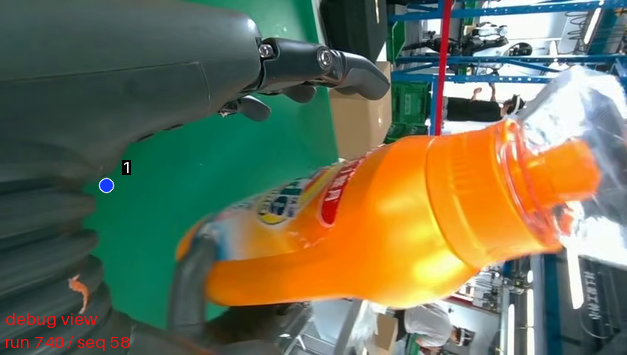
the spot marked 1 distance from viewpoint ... 35 cm
